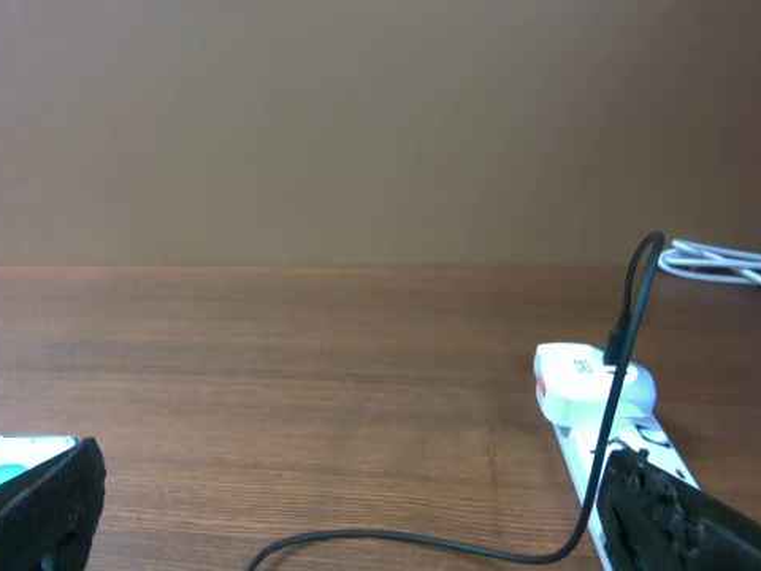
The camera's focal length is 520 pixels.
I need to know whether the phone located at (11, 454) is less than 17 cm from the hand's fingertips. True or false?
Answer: False
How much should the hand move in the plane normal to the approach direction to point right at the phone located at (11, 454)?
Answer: 23.5 cm to the left, 18.0 cm down
